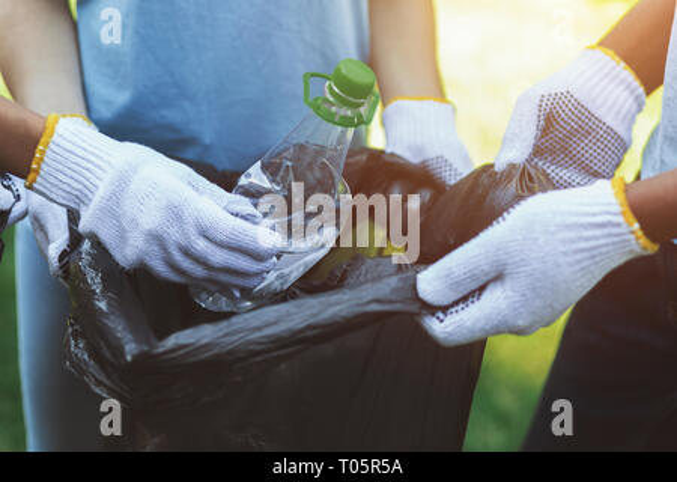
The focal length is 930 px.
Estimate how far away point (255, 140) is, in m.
0.876
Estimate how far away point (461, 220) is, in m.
0.802
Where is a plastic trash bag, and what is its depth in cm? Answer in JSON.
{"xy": [277, 353], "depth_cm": 65.8}
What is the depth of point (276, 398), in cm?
69.1
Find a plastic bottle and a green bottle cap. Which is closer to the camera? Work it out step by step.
Plastic bottle: pixel (304, 179), depth ≈ 86.0 cm
Green bottle cap: pixel (345, 94), depth ≈ 70.8 cm
Comparison: 70.8 < 86.0
Closer to the camera: green bottle cap
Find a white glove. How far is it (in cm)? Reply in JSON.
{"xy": [151, 210], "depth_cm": 71.9}
